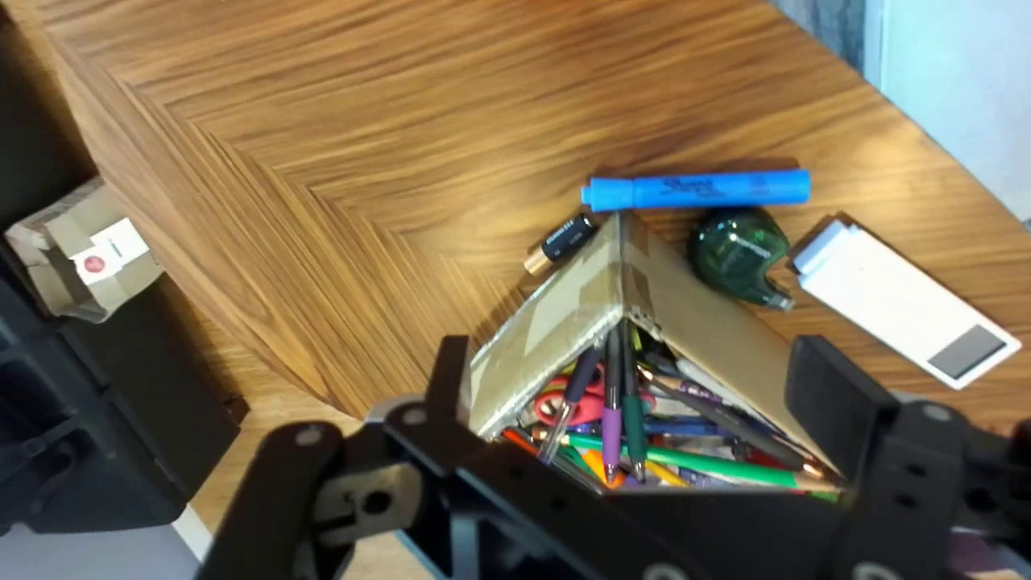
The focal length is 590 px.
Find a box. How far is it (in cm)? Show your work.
Pixel: (80, 248)
Opposite edges: (48, 206), (115, 308)
Size in pixels = √((115 - 48)² + (308 - 206)²) = 122 px
Physical size ≈ 24.1 cm
Distance from the camera = focal length · physical size / size in pixels = 590 · 24.1 / 122 = 116.5 cm
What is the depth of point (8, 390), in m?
1.262
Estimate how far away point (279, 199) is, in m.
0.374
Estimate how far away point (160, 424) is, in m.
1.510
